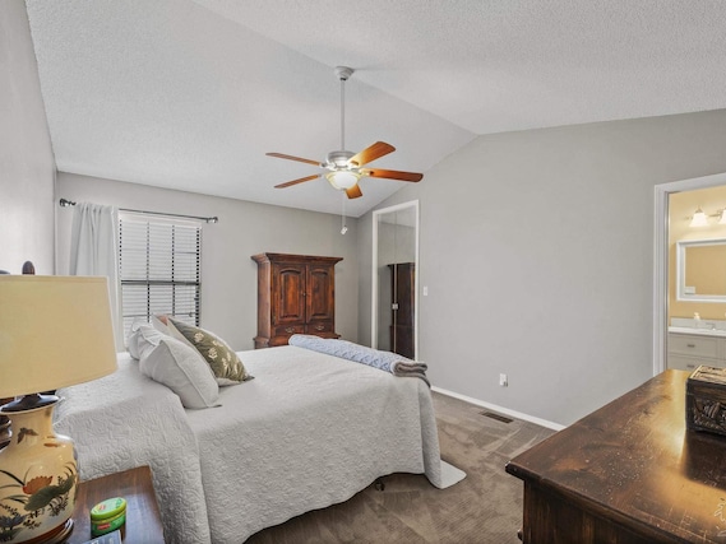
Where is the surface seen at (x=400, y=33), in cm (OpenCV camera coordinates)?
(20, -129, 195)

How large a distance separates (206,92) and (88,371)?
2549mm

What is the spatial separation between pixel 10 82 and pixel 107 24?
38.5 inches

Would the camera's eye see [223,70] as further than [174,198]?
No

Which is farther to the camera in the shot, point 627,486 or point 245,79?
point 245,79

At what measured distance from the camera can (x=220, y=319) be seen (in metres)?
4.42

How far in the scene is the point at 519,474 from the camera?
0.85 m

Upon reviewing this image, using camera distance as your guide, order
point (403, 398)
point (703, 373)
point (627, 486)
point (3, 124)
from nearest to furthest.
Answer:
point (627, 486)
point (703, 373)
point (3, 124)
point (403, 398)

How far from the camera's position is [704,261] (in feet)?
12.5

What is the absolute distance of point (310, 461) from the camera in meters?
1.89

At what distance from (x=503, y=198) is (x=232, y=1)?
2788 mm

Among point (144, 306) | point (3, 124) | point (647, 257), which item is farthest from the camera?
point (144, 306)

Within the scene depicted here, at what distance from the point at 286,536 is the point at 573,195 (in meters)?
3.26

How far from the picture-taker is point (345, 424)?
2024mm

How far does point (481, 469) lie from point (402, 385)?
2.90ft

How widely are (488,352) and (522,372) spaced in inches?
15.5

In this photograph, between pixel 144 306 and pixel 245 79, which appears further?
pixel 144 306

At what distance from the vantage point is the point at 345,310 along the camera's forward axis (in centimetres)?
551

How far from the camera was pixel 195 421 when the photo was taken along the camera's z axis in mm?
1697

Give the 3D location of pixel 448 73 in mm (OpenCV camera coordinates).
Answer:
(556, -1284, 2314)

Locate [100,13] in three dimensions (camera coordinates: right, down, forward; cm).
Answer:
(-143, -141, 204)

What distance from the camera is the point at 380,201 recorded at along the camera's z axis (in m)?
5.10

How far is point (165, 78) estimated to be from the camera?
8.34 ft
